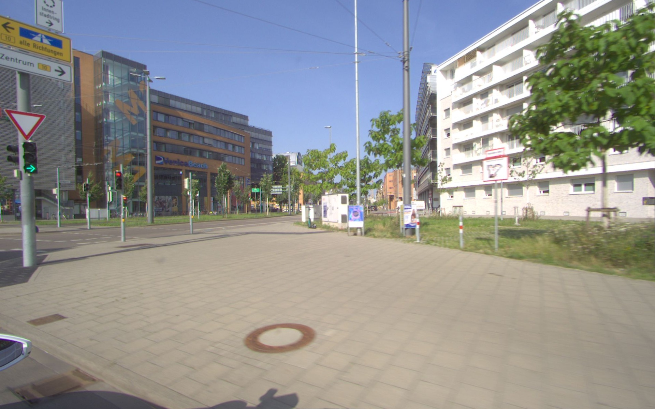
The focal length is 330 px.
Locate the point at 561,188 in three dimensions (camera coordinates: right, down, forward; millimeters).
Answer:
(23176, -2102, 33239)

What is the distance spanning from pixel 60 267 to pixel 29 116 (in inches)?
158

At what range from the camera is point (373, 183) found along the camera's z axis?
32.5 m

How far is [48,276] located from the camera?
23.7 feet

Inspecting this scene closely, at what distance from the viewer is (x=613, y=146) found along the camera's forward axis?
28.9 ft

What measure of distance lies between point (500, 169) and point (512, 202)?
34349 millimetres

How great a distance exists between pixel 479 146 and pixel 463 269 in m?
40.7

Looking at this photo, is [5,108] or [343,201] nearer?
[5,108]

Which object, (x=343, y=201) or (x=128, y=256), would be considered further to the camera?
(x=343, y=201)

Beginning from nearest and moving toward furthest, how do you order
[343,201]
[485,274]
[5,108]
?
1. [485,274]
2. [5,108]
3. [343,201]

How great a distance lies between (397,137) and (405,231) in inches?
214

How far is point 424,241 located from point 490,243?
79.9 inches

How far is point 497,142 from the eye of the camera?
3990 centimetres

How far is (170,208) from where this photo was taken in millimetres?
75775

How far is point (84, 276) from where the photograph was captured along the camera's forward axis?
7.12 m

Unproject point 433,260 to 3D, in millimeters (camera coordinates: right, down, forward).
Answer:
(2430, 1106, 7708)

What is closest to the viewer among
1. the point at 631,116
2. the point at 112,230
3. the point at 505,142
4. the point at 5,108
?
the point at 631,116

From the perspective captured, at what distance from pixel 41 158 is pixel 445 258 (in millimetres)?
68793

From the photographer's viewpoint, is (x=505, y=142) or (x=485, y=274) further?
(x=505, y=142)

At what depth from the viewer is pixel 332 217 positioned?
60.3 feet

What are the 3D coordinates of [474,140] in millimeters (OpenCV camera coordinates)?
(19314, -8928, 44116)

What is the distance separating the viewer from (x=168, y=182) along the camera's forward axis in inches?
2972

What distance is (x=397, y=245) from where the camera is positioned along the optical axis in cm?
1057
